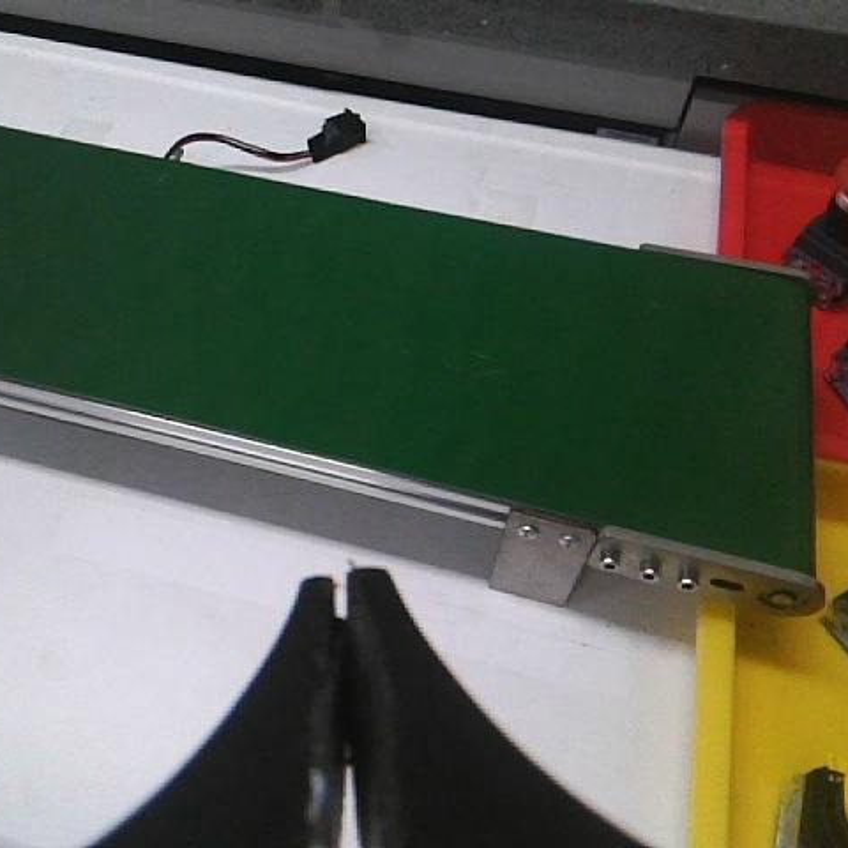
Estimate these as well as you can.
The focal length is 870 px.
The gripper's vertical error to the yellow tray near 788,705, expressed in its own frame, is 16.8 centimeters down.
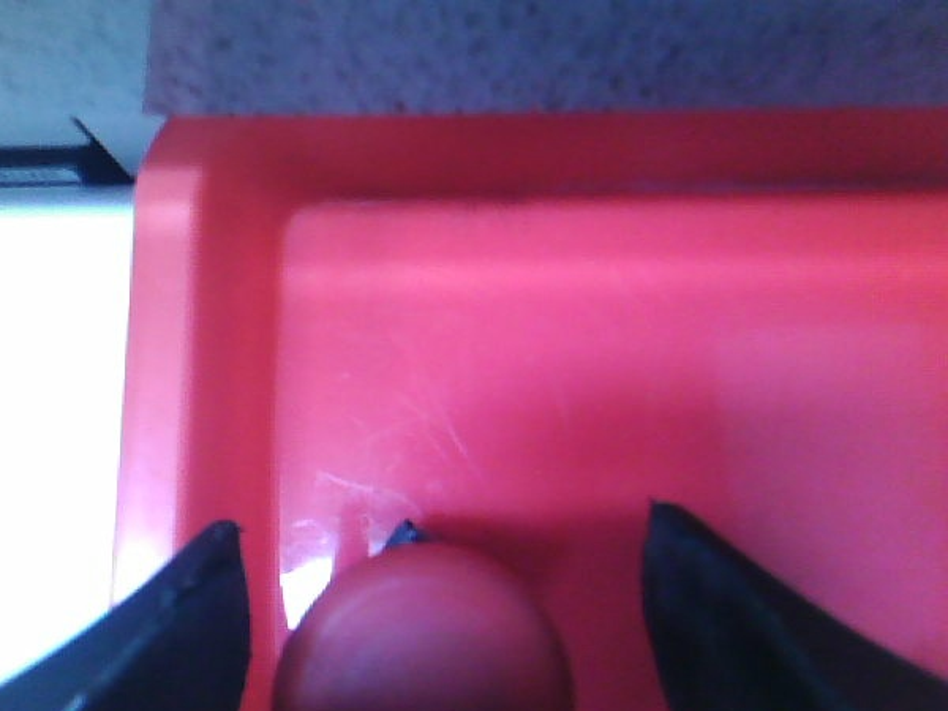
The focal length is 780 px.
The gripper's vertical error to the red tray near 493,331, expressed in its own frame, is 1.3 centimeters up.
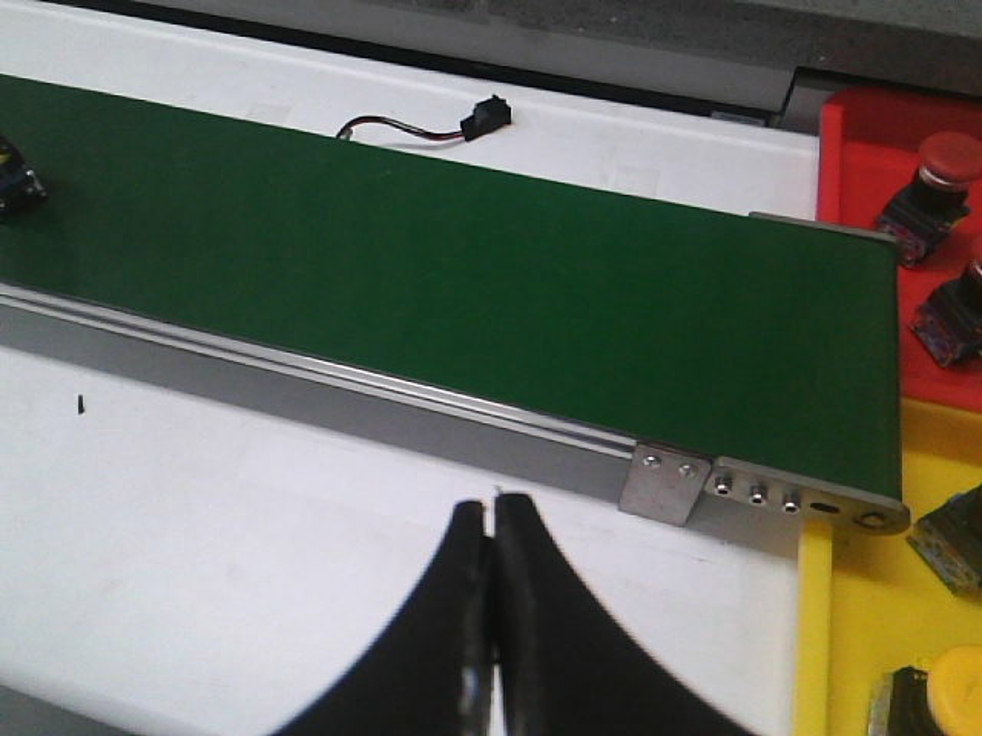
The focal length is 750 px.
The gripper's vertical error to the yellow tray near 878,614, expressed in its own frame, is 16.8 centimeters down.
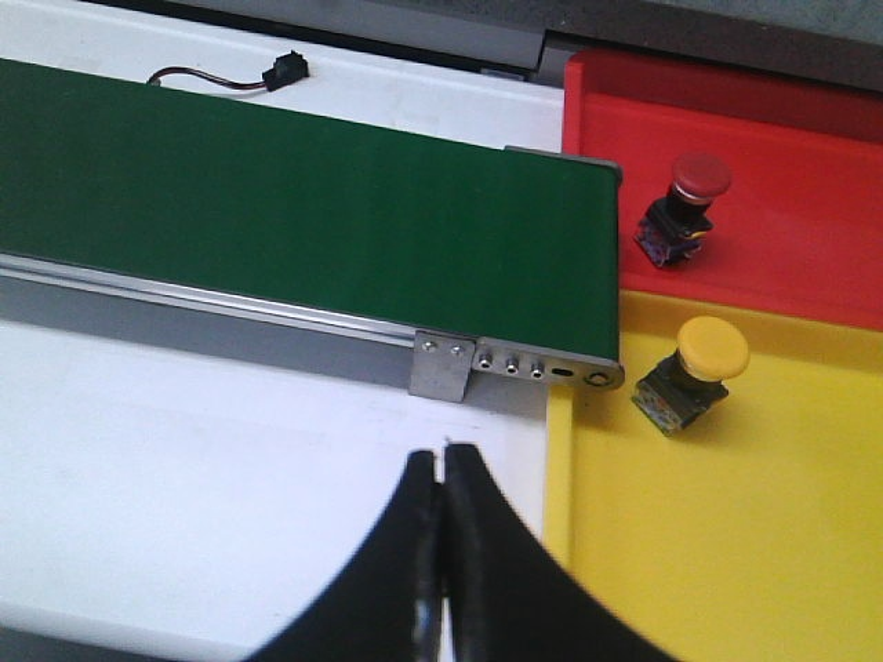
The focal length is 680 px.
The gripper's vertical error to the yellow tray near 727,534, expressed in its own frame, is 17.7 centimeters down.
